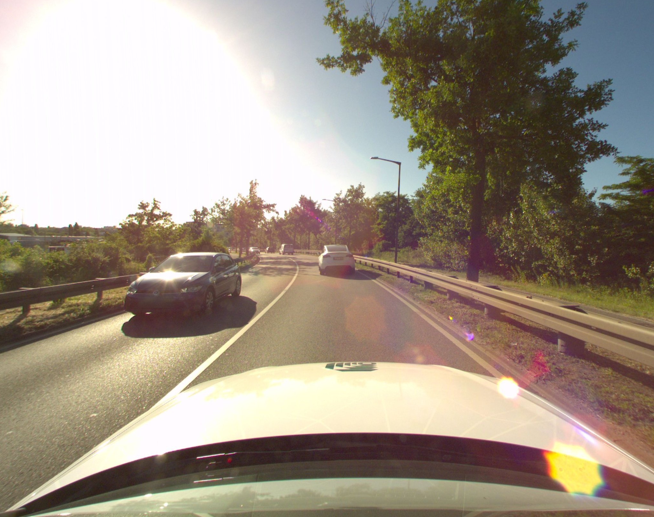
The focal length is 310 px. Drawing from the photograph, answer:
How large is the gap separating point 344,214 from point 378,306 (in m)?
23.3

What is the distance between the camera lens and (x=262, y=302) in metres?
8.57

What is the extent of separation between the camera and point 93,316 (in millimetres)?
7383

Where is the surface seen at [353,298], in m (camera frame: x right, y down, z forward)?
(0.81, 1.14, 9.05)

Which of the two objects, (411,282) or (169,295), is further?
(411,282)

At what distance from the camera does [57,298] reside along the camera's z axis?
23.8 feet

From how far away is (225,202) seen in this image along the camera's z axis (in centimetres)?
2853

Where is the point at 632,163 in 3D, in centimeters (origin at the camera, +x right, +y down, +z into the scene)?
(1460, -447, 1374)

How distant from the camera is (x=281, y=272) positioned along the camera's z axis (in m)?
19.3

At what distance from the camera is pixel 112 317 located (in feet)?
24.2

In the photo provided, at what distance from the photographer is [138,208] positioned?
110ft

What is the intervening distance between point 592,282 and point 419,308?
8.30 meters

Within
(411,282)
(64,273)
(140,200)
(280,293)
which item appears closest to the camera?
(280,293)

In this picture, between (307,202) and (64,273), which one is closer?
(64,273)

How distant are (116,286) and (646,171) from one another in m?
20.5

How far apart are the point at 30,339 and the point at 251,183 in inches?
1438

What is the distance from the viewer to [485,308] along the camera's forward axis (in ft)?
19.4

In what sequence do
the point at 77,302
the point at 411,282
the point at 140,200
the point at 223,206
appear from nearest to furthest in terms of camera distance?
the point at 77,302, the point at 411,282, the point at 223,206, the point at 140,200

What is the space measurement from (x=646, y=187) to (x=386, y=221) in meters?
41.5

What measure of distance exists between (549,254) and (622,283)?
2379 mm

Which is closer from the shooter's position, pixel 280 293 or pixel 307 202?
pixel 280 293

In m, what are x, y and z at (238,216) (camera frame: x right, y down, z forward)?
(-8.59, -4.07, 31.13)

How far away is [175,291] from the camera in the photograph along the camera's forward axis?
7585 millimetres
